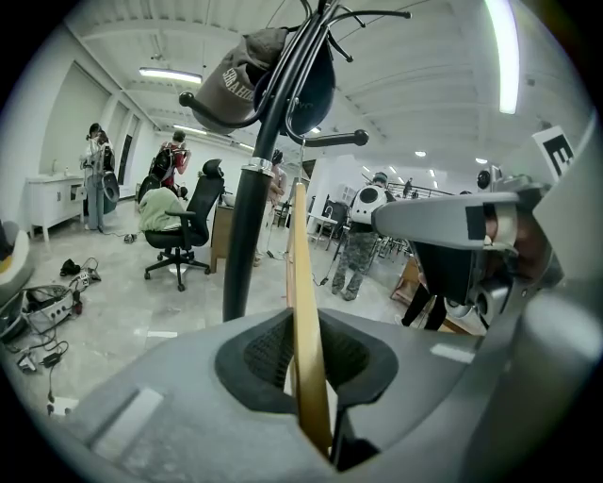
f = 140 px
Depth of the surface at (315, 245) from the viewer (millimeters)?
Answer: 3813 millimeters or so.
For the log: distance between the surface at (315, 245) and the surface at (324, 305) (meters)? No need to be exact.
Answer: It's about 2.33 meters.
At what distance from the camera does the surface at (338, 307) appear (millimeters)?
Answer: That's 1588 millimeters.
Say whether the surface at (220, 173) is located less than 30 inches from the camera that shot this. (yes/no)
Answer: No.
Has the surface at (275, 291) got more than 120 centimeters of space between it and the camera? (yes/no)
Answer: Yes.
